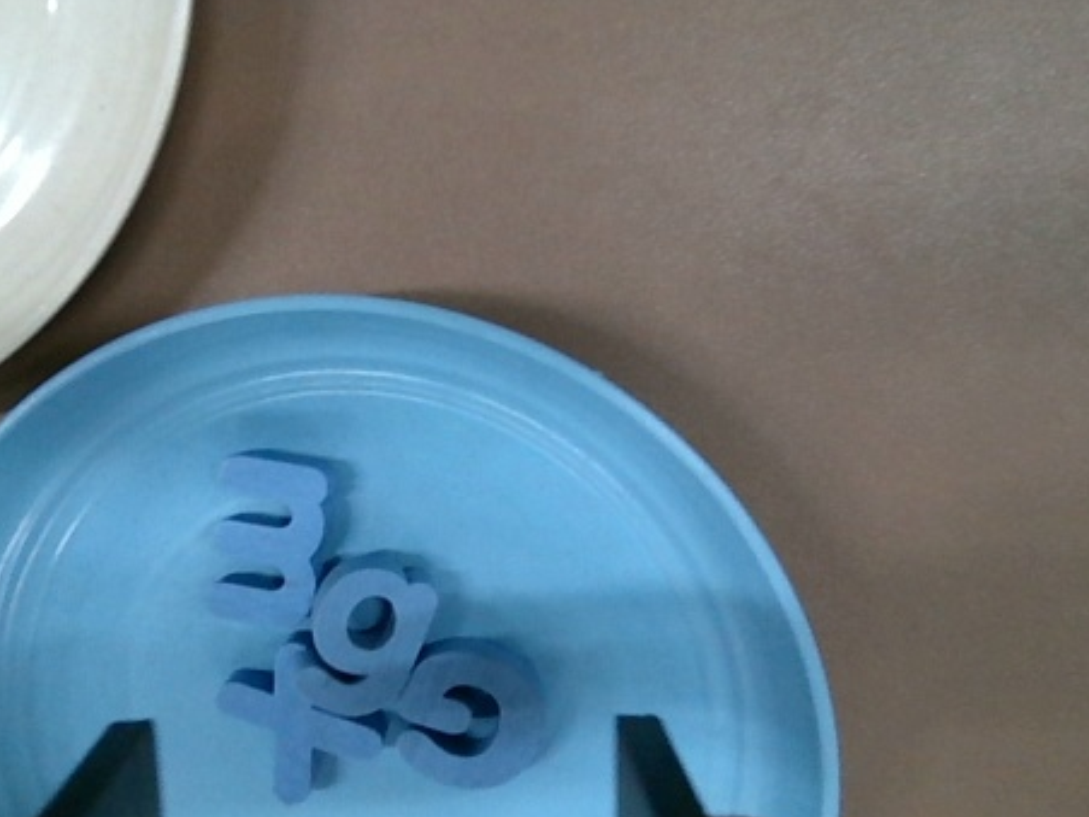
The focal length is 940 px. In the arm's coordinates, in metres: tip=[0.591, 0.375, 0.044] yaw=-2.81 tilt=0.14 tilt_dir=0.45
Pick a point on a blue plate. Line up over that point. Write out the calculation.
Blue plate: at (579, 543)
Where the gripper would land: (416, 668)
Offset right in the image ≈ 0.034 m
Offset up in the image ≈ 0.025 m
Image right, in the arm's axes = (cos(yaw), sin(yaw)) = (cos(-2.81), sin(-2.81)) = (-0.946, -0.326)
Image up, in the arm's axes = (-sin(yaw), cos(yaw)) = (0.326, -0.946)
Move = offset right · image right + offset up · image up = 0.034 · (-0.946, -0.326) + 0.025 · (0.326, -0.946) = (-0.024, -0.035) m
New position = tip + move = (0.591, 0.375) + (-0.024, -0.035) = (0.567, 0.340) m
Distance to move = √((-0.024)² + (-0.035)²) = 0.042 m
Lined up before moving (within 0.02 m)? 0.042 ≥ 0.02, so no
